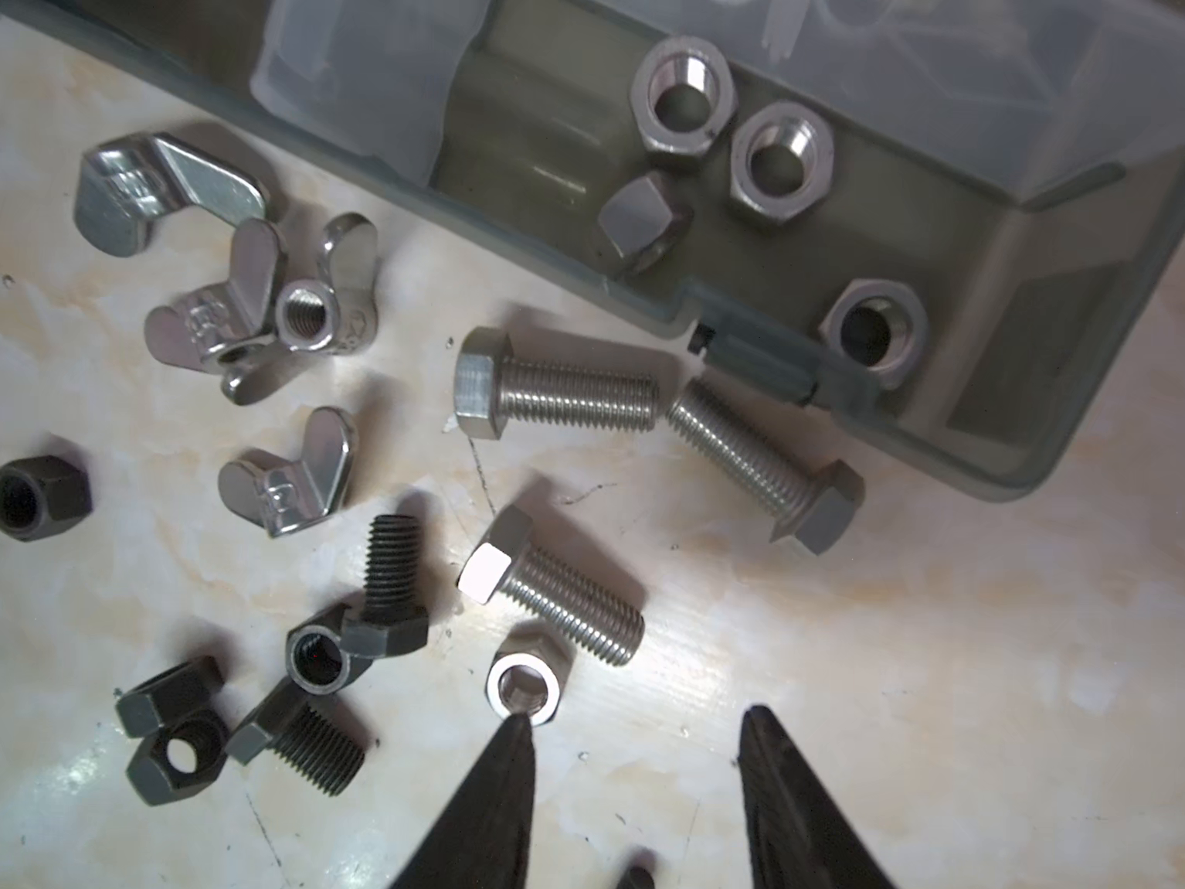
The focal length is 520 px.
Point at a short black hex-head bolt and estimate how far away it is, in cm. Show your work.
Position in the image: (283, 726)
Edge pixels: (253, 710), (338, 793)
Apparent size = sqrt((338 - 253)**2 + (793 - 710)**2) = 119 px
Actual size ~ 3.4 cm
Depth = focal length * actual size / apparent size = 520 * 3.4 / 119 = 14.9 cm
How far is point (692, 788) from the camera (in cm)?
15.8
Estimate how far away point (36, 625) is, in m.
0.17
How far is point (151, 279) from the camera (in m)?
0.15
